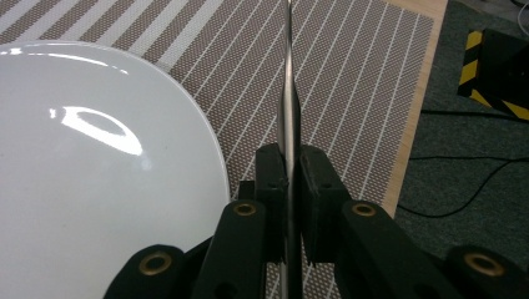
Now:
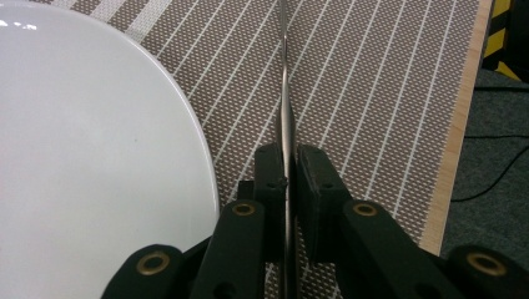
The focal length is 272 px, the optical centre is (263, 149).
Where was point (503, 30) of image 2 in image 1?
[475, 61]
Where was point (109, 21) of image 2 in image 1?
[143, 56]
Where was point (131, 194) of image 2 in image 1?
[162, 187]
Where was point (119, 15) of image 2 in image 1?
[150, 51]
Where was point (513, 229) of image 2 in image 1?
[486, 245]
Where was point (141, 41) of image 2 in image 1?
[168, 72]
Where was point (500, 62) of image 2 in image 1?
[474, 90]
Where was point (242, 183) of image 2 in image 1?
[243, 183]
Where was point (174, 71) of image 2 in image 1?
[193, 95]
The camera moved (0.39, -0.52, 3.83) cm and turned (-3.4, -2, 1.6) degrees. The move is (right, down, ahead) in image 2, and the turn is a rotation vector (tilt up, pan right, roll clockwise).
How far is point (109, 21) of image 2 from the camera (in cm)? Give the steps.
Same point in image 1: (143, 56)
Lens distortion: small
Without the rotation = (143, 56) rotated by (3.4, 2, -1.6) degrees = (149, 42)
Disparity in x = 149 − 109 = 40 px
Pixels from centre = 149 − 263 = -114 px
Depth = (focal length × move right − pixels from centre × move ahead) ÷ disparity = (272 × 0.39 − (-114) × 3.83) ÷ 40 = (106.08 − (-436.62)) ÷ 40 = 542.7 ÷ 40 = 13.6 cm
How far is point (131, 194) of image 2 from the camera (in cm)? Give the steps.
Same point in image 1: (162, 187)
Lens distortion: small
Without the rotation = (162, 187) rotated by (3.4, 2, -1.6) degrees = (174, 173)
Disparity in x = 174 − 131 = 43 px
Pixels from centre = 174 − 263 = -89 px
Depth = (focal length × move right − pixels from centre × move ahead) ÷ disparity = (272 × 0.39 − (-89) × 3.83) ÷ 43 = (106.08 − (-340.87)) ÷ 43 = 446.95 ÷ 43 = 10.4 cm
